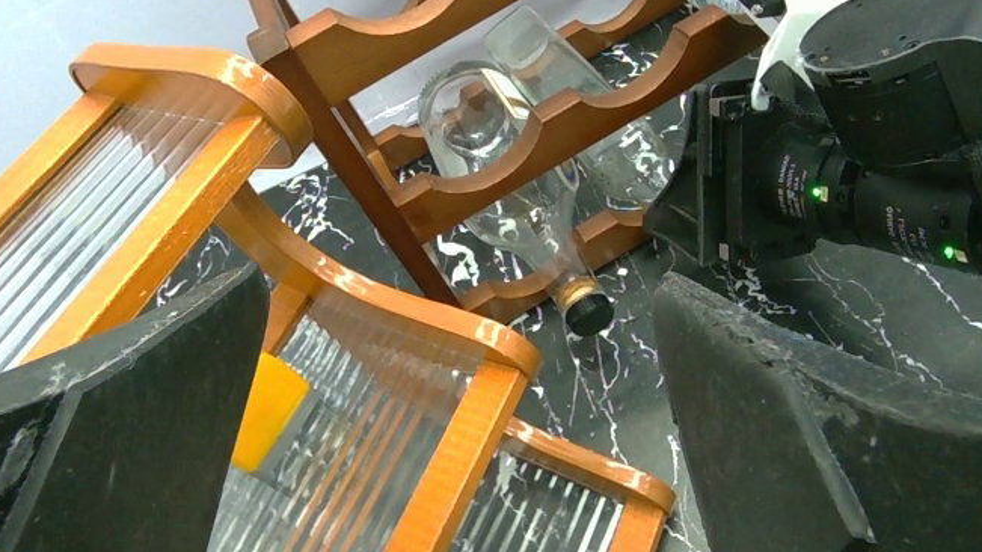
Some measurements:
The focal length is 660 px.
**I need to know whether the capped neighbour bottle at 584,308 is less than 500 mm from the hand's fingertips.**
Yes.

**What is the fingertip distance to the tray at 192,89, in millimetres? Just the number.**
107

